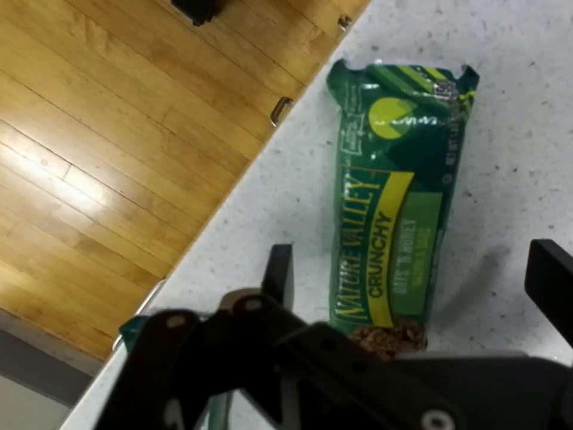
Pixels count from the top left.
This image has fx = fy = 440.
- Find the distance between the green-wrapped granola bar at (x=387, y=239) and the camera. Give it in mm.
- Around 152 mm.
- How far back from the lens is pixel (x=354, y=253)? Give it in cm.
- 15.8 cm.
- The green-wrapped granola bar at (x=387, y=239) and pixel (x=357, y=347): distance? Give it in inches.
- It's about 2.8 in.
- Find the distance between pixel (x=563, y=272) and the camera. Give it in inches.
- 5.0 in.
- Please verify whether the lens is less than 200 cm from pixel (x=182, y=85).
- Yes
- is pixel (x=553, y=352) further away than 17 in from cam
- No
